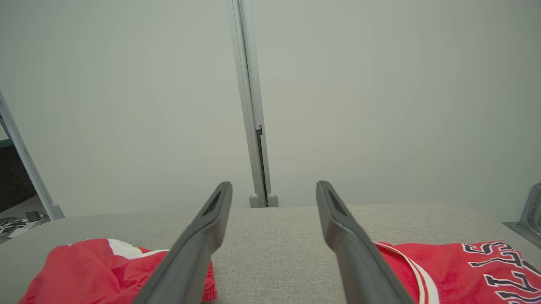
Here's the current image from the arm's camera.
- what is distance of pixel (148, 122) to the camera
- 74.7cm
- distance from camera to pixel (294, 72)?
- 64.9cm
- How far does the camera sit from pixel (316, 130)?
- 69.5cm
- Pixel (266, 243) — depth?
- 33.5cm
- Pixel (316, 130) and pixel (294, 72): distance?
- 19.9cm
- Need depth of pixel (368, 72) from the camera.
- 62.1cm
